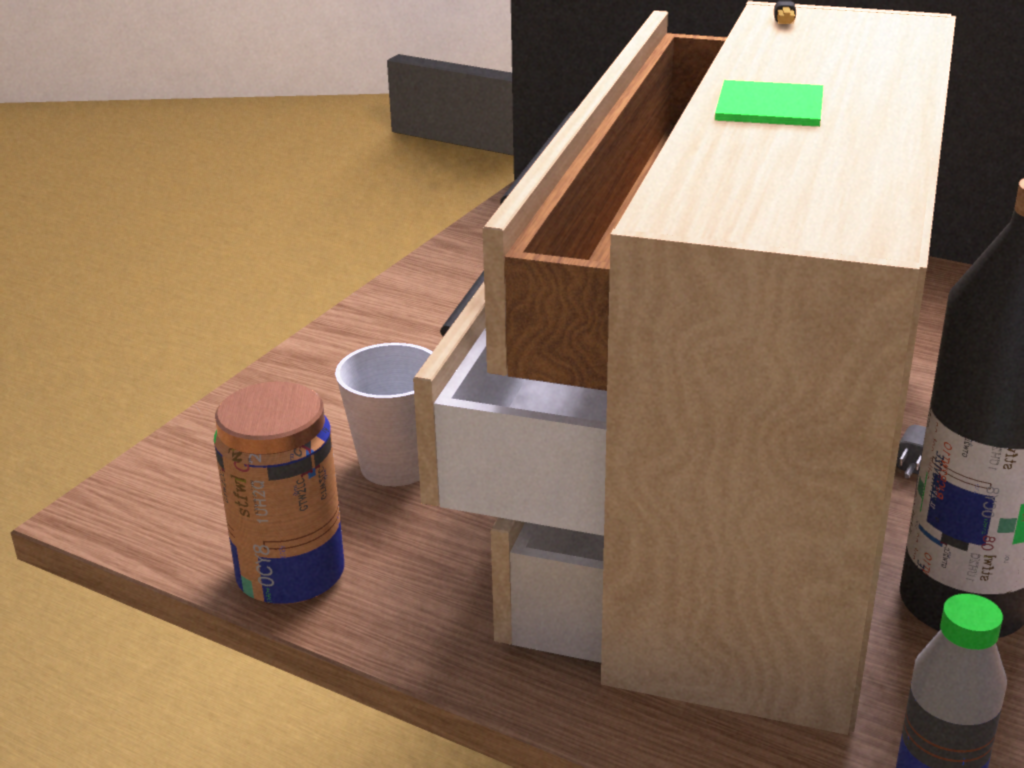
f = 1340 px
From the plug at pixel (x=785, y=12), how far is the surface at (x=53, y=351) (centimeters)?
195.0 centimetres
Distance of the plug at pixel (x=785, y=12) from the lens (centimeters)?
102.1 centimetres
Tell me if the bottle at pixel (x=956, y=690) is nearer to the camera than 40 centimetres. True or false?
false
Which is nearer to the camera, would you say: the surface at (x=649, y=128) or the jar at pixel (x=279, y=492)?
the jar at pixel (x=279, y=492)
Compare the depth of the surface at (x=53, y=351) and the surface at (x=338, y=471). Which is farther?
the surface at (x=53, y=351)
